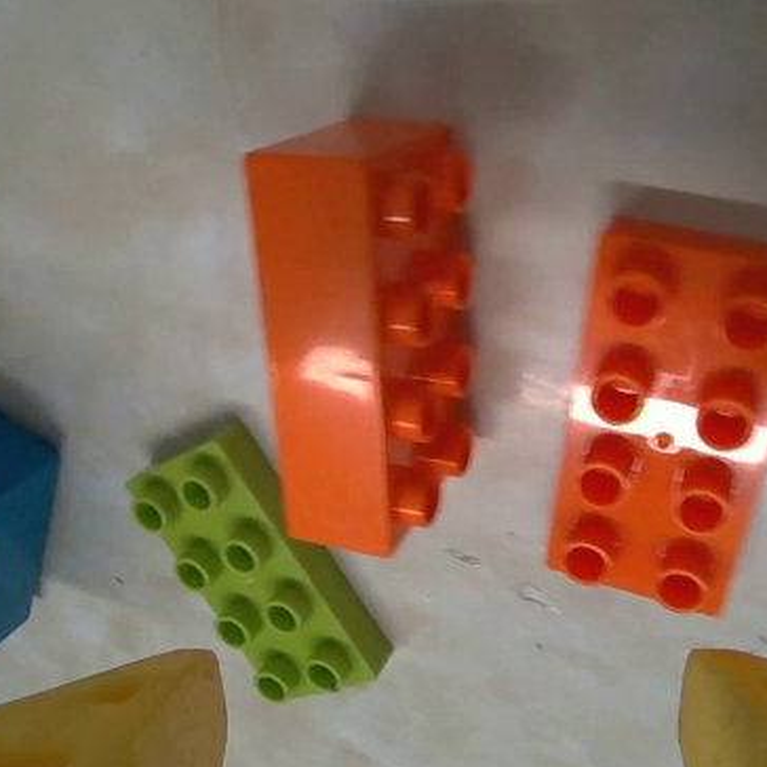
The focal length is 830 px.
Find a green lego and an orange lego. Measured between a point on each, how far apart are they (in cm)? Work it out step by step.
Green lego: at (281, 595), depth ≈ 17.5 cm
Orange lego: at (696, 317), depth ≈ 12.1 cm
Difference in the image plane ≈ 9.0 cm
Depth difference = 17.5 - 12.1 = 5.4 cm
Total distance = √(difference in the image plane² + depth difference²) = √(9.0² + 5.4²) = 10.5 cm
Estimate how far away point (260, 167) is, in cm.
11.2
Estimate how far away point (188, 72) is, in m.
0.145
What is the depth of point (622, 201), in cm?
12.7
